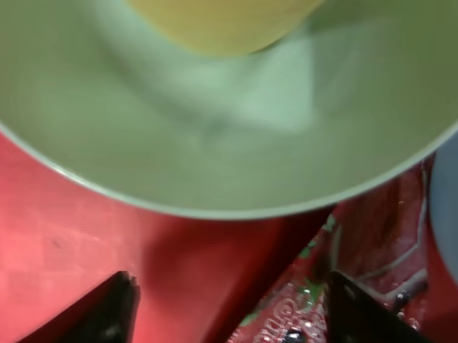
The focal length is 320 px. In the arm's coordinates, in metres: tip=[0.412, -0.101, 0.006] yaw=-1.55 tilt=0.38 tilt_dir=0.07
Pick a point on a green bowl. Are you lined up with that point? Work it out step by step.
Green bowl: pixel (257, 135)
Spot straight below the gripper: (229, 269)
Error right in the picture: about 0.008 m
Error up in the picture: about 0.047 m
Picture right, in the arm's axes = (cos(yaw), sin(yaw)) = (cos(-1.55), sin(-1.55)) = (0.021, -1.000)
Picture up, in the arm's axes = (-sin(yaw), cos(yaw)) = (1.000, 0.021)
Move = error right * picture right + error up * picture up = 0.008 * (0.021, -1.000) + 0.047 * (1.000, 0.021) = (0.047, -0.007) m
Target = tip + move = (0.412, -0.101) + (0.047, -0.007) = (0.459, -0.108) m
Length of the move = sqrt(0.047^2 + (-0.007)^2) = 0.048 m
Lined up (within 0.02 m)? 0.048 >= 0.02, so no
